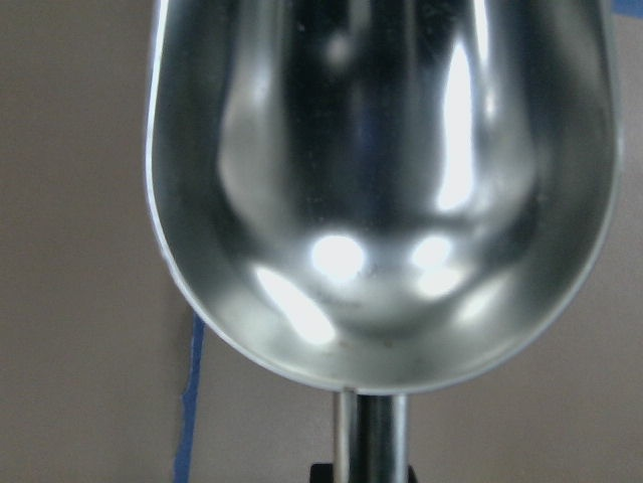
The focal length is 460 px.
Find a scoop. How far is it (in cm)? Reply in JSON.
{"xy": [380, 176], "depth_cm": 12.3}
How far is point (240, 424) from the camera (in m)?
0.285
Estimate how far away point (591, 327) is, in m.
0.293
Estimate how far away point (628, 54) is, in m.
0.260
